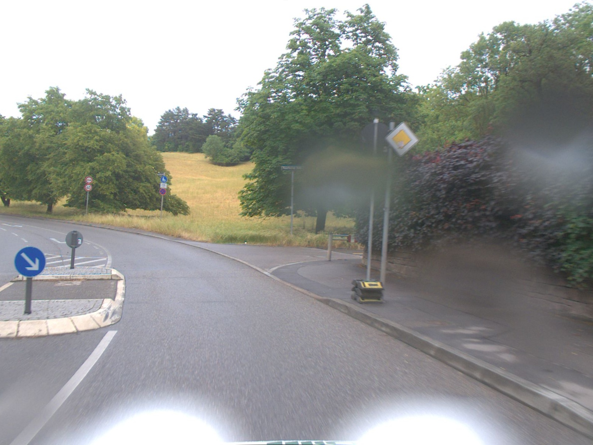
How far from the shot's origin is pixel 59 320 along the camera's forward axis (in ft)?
26.0

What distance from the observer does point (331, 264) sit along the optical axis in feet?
58.8

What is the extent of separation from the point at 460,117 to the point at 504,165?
215 feet

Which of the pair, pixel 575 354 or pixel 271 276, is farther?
pixel 271 276

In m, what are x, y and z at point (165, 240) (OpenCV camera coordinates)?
(-6.78, 0.88, 30.78)

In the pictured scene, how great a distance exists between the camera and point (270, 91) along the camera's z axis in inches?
1290

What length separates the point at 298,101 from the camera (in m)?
32.3

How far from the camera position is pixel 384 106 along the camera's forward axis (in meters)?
37.7

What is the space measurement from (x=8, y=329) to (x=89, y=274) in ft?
20.2

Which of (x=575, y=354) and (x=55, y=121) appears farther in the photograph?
(x=55, y=121)

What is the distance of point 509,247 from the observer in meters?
10.4

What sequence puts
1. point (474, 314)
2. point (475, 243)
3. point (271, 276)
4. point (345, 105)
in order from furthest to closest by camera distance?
point (345, 105), point (271, 276), point (475, 243), point (474, 314)

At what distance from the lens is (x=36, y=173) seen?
6109cm

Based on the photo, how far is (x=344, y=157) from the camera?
107 ft

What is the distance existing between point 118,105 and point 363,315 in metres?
54.4

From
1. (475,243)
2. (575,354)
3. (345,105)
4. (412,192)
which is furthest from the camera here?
(345,105)

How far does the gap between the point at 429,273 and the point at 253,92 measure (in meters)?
26.9

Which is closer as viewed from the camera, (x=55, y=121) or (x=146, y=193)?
(x=146, y=193)

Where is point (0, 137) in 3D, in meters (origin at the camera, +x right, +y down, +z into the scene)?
(-31.77, -8.66, 63.39)

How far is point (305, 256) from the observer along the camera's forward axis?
72.2 feet

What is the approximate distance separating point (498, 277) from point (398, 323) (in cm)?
355

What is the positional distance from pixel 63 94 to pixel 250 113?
4021cm

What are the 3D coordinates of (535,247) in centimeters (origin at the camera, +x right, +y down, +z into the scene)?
(368, 36, 932)
